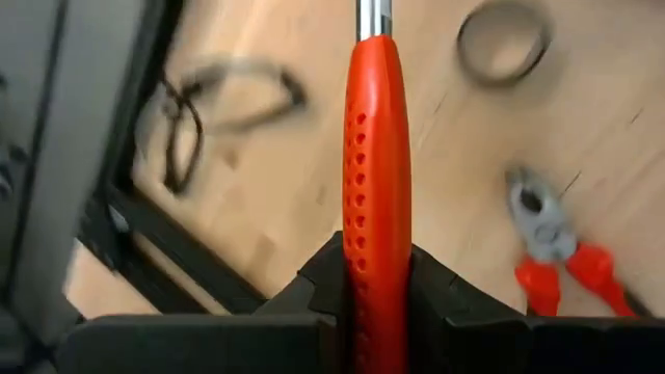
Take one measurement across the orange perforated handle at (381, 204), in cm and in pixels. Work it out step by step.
Real size: about 1.6 cm
Edges: (343, 204), (409, 204)
Apparent size = 409 - 343 = 66 px
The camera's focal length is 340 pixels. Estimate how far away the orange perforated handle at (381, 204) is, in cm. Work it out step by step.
Distance = focal length * real size / apparent size = 340 * 1.6 / 66 = 8.2 cm
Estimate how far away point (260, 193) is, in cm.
26.4
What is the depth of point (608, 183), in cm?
17.6
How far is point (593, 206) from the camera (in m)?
0.18
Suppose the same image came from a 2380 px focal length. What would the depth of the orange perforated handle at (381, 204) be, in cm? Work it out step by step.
Distance = focal length * real size / apparent size = 2380 * 1.6 / 66 = 57.7 cm
